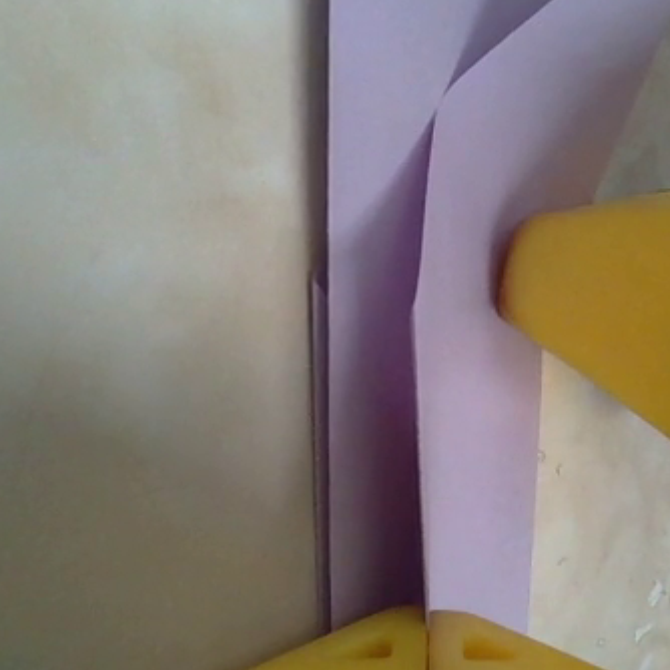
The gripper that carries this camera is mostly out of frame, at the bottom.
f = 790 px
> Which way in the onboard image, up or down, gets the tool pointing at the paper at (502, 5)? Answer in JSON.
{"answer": "up"}
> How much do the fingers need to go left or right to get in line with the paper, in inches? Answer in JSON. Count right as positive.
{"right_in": 0.4}
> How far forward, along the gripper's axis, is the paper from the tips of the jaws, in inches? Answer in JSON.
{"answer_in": 1.9}
